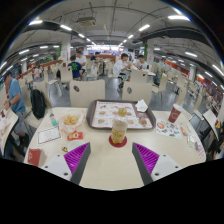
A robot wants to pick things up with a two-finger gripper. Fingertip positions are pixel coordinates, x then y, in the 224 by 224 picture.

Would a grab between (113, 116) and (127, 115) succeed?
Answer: Yes

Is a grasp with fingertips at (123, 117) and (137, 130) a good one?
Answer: No

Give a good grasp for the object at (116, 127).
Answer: [[111, 119], [129, 114]]

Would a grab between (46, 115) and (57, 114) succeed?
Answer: Yes

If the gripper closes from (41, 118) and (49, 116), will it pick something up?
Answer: No

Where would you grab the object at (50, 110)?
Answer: [[46, 116], [58, 115]]

